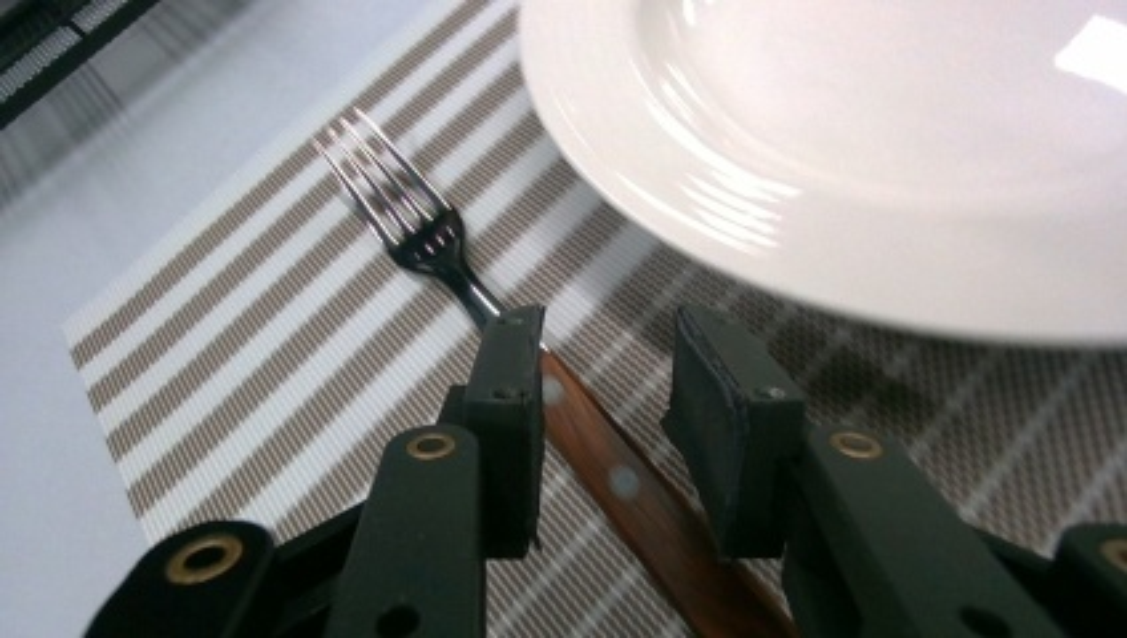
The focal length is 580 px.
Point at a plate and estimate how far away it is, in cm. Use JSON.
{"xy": [867, 150], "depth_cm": 14.2}
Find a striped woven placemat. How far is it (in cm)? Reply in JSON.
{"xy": [267, 352], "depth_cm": 17.6}
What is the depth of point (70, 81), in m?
0.290
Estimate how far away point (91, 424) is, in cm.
18.4
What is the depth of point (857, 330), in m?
0.130
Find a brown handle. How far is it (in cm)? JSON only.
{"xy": [726, 604], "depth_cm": 8.5}
